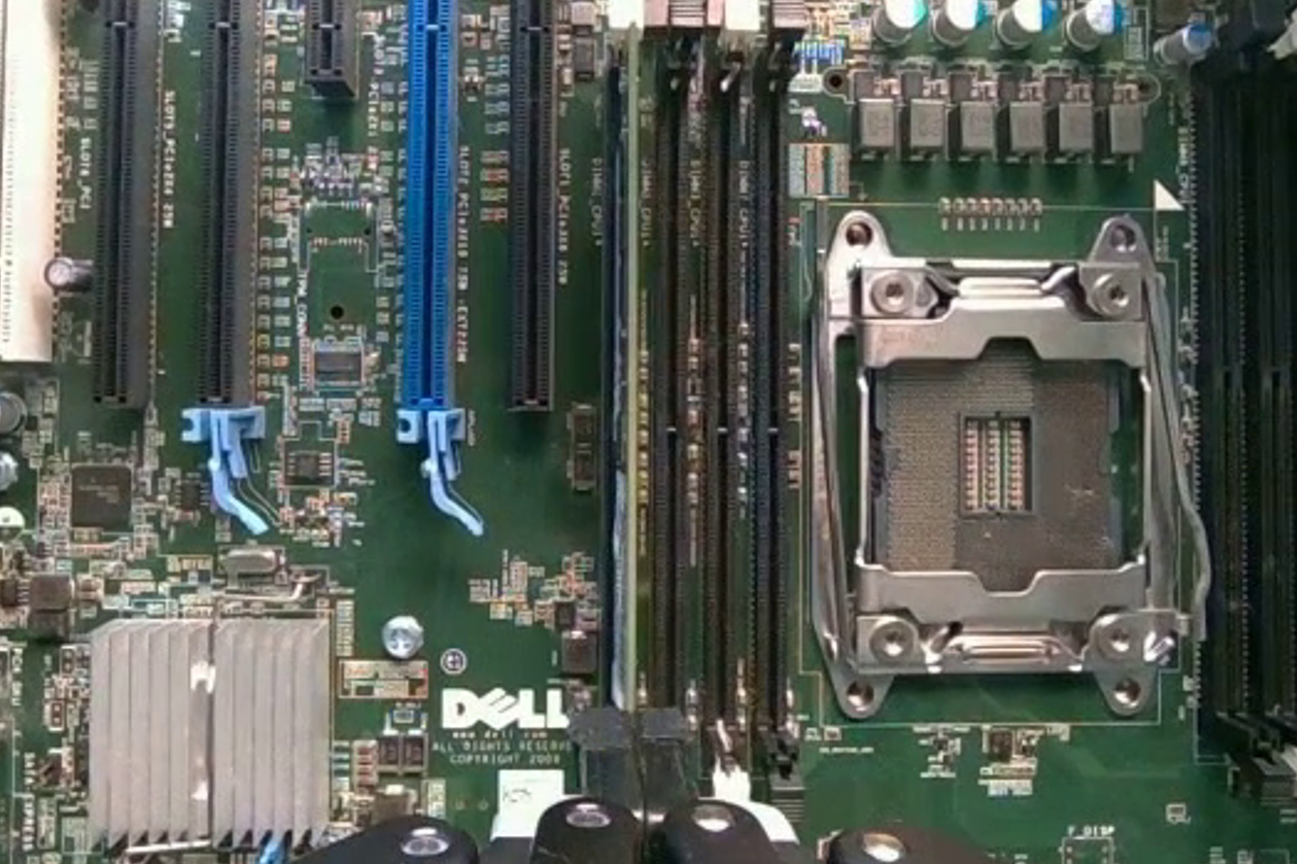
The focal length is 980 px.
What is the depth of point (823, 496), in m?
0.20
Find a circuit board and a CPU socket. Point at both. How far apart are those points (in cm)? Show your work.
Circuit board: pixel (1112, 803), depth: about 20.1 cm
CPU socket: pixel (996, 535), depth: about 19.9 cm
Difference across the image: about 6.2 cm
Depth difference = 20.1 - 19.9 = 0.2 cm
Straight-line distance = sqrt(difference across the image^2 + depth difference^2) = sqrt(6.2^2 + 0.2^2) = 6.2 cm
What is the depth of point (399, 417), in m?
0.19
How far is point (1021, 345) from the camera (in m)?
0.20
